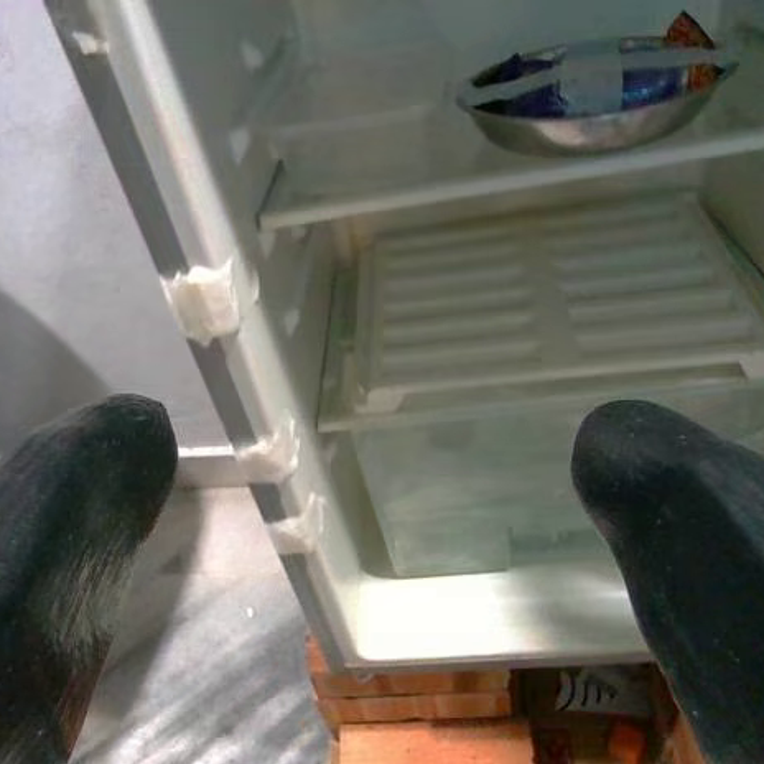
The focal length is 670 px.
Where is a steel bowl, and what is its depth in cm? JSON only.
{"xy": [621, 130], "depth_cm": 38.1}
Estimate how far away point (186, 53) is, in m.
0.334
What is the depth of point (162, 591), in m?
1.028
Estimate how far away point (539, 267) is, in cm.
59.4
